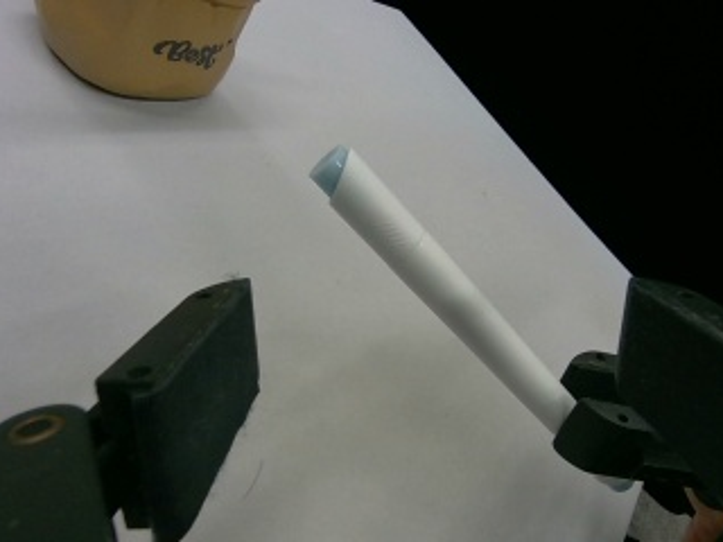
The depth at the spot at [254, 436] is 172 millimetres.
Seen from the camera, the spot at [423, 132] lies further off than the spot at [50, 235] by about 238 millimetres.
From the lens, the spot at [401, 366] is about 230 millimetres away.
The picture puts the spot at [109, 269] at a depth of 181 millimetres.
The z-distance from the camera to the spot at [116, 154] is 215 millimetres.
